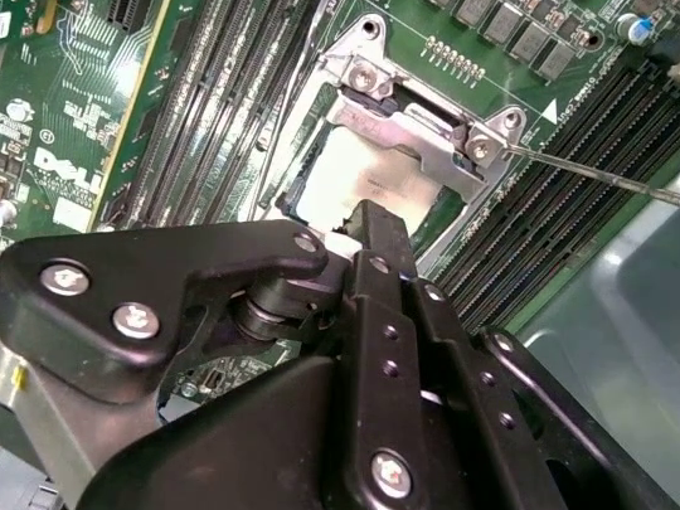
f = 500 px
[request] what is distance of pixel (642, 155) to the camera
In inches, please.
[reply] The depth is 6.9 in.
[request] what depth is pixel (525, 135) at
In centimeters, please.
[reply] Pixel (525, 135) sits about 17.4 cm away.
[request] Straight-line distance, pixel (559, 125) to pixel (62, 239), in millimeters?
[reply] Roughly 157 mm in a straight line.
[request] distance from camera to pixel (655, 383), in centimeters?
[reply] 15.2 cm.
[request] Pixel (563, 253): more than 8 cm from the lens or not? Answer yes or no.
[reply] yes
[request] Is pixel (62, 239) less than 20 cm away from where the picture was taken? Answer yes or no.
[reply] yes
